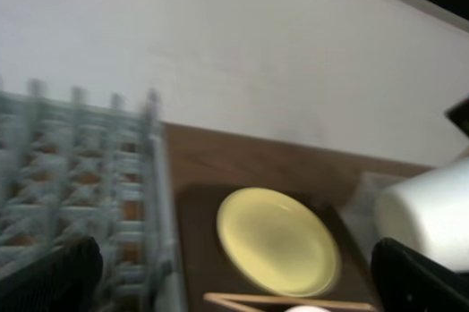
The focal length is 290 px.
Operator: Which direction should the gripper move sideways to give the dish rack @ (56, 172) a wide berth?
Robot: Right
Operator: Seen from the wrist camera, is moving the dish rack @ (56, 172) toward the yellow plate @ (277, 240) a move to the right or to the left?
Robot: Right
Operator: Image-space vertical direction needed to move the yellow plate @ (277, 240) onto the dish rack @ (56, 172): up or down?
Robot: Up
